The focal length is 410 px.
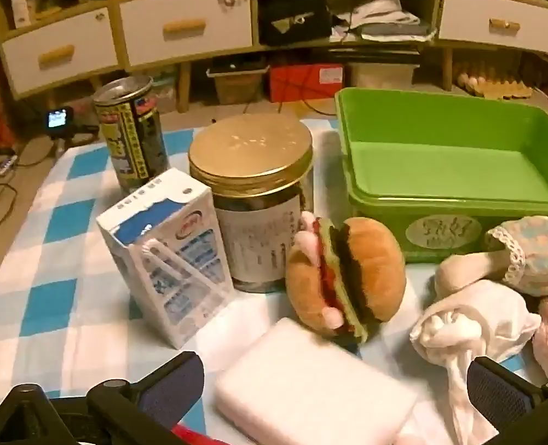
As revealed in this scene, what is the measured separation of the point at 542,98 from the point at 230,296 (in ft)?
4.957

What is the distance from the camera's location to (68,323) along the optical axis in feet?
0.977

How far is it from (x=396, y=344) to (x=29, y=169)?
1215mm

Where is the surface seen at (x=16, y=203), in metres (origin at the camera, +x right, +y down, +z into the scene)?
(-0.725, -0.071, 0.982)

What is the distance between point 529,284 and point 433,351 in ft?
0.277

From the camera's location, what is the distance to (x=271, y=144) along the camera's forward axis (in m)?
0.261

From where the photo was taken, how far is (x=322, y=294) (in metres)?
0.234

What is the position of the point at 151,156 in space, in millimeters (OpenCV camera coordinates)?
(-105, -57, 337)

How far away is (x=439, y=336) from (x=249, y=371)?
11.0 cm

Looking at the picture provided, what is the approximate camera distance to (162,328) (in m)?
0.261

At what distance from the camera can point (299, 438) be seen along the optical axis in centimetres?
19.0

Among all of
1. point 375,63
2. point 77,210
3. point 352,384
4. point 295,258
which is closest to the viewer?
point 352,384

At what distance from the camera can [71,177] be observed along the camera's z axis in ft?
1.498

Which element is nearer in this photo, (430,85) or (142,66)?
(142,66)

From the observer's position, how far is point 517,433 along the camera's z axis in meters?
0.064

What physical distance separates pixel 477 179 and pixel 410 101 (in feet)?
0.365

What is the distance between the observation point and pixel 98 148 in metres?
0.501

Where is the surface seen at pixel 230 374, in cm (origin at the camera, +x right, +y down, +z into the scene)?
(-2.7, 8.6, 22.4)

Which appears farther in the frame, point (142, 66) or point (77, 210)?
point (142, 66)

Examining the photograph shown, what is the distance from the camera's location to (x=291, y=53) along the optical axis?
45.17 inches

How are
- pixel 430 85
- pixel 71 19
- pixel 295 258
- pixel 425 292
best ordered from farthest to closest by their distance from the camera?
1. pixel 430 85
2. pixel 71 19
3. pixel 425 292
4. pixel 295 258

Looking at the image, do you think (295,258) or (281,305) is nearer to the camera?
(295,258)

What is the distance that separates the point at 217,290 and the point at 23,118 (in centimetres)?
138.6
